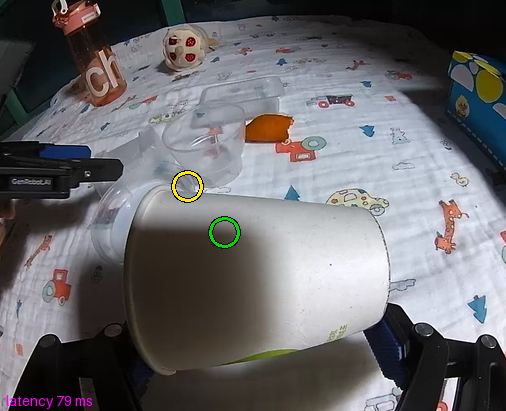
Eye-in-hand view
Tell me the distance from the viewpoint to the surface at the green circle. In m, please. ~0.072 metres
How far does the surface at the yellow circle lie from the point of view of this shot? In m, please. ~0.208 metres
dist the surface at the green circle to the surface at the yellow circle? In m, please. ~0.145 metres
